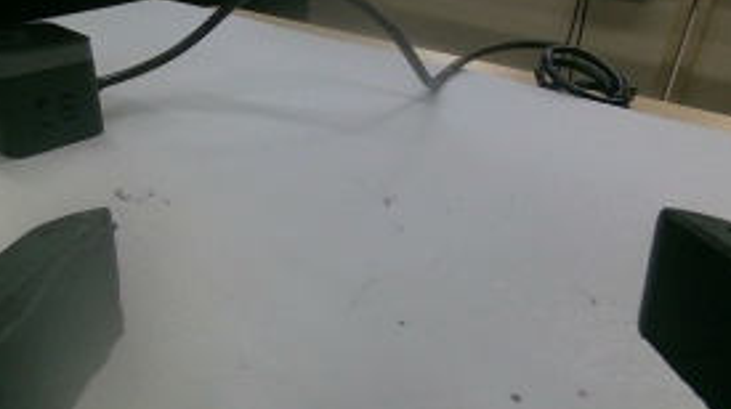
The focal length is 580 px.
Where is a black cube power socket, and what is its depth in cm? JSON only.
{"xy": [25, 86], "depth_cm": 29.9}
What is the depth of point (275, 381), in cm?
18.4
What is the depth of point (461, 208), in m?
0.279
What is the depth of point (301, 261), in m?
0.240
